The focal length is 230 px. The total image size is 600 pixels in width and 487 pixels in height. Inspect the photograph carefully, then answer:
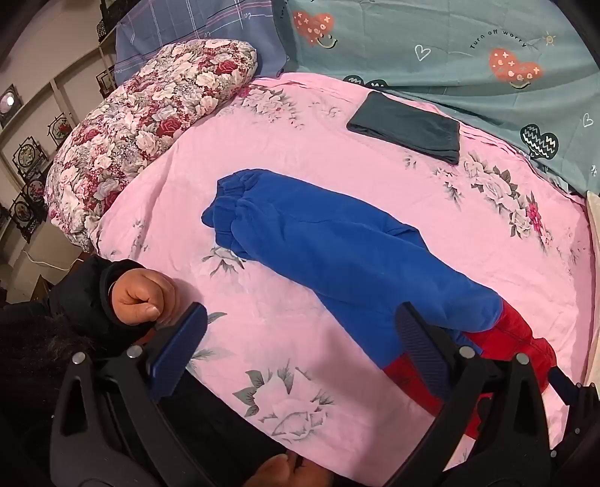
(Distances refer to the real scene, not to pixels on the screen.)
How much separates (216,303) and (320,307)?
13.3cm

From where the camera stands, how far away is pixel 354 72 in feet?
1.846

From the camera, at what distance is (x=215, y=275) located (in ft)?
0.989

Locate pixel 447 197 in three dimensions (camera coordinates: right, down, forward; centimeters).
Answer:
(26.4, -7.4, 34.8)

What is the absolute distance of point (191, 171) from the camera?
1.471 feet

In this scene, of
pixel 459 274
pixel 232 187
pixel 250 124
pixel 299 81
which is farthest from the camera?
pixel 299 81

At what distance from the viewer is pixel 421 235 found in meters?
0.314

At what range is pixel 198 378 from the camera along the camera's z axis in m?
0.216

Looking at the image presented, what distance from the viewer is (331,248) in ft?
0.868

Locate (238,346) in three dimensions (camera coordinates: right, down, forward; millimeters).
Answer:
(-72, 126, 241)

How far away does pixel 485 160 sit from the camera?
1.263 ft

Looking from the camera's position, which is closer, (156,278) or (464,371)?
(464,371)

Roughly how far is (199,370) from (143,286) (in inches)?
4.62

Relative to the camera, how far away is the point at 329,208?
12.67 inches

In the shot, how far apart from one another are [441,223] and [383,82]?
0.461m

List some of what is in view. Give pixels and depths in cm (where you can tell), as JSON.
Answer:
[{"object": "floral quilt roll", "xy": [143, 124], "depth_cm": 44.5}, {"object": "teal heart-print cover", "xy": [450, 45]}, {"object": "cuffs", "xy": [233, 202], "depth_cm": 30.2}, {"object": "blue legs", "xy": [338, 244], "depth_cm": 27.2}]

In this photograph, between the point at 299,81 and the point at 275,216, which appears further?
the point at 299,81

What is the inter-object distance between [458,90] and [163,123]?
795 millimetres
